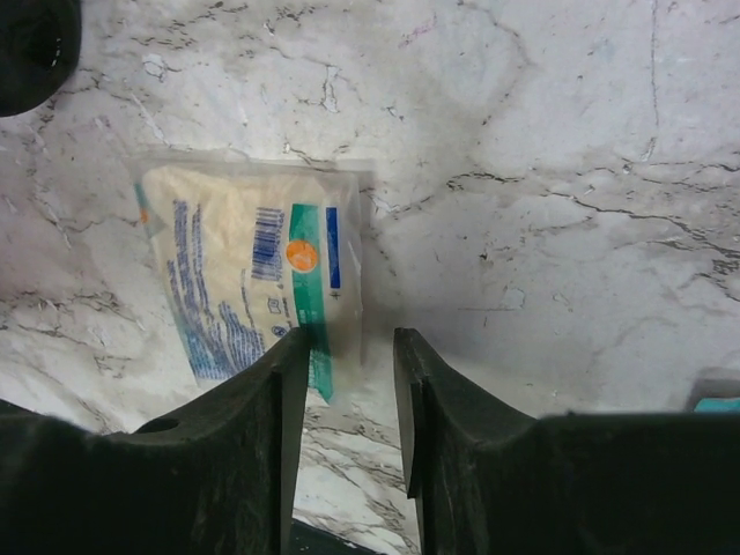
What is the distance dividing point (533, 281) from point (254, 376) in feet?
0.266

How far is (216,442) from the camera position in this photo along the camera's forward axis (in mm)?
59

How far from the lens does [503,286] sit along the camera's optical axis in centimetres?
13.5

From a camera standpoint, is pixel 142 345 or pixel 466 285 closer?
pixel 466 285

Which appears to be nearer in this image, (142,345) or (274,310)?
(274,310)

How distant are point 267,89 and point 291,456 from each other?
3.88 inches

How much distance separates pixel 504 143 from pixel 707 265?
5.9cm

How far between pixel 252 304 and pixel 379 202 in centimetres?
5.8

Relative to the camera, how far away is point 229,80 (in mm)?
132

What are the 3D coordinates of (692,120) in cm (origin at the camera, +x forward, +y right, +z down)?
(10.0, 7.1, -3.5)

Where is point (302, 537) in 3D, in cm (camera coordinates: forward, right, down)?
(24.7, -3.8, 14.1)

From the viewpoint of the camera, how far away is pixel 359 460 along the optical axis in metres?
0.197

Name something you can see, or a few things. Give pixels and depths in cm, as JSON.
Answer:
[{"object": "sachet", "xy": [249, 272], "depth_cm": 15.2}, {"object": "worktop", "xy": [555, 139], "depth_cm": 11.1}]

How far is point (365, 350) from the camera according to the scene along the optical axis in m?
0.165

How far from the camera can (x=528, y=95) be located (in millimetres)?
108

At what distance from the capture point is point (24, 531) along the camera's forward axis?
30 mm

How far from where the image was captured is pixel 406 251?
14.0 centimetres

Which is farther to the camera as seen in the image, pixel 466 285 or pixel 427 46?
pixel 466 285
